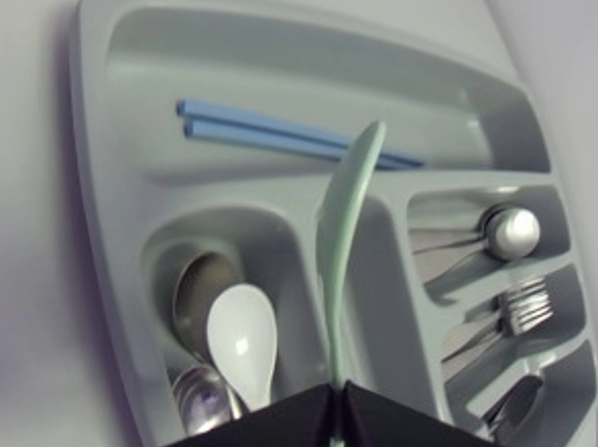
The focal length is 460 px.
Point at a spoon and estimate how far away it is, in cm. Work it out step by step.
Position in the image: (243, 315)
Endpoints: (241, 285), (241, 397)
Apparent size = 397 − 285 = 112 px
Actual size ≈ 4.2 cm
Depth = focal length × actual size ÷ apparent size = 460 × 4.2 ÷ 112 = 17.2 cm
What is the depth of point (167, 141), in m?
0.17
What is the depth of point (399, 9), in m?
0.34
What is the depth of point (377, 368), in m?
0.21
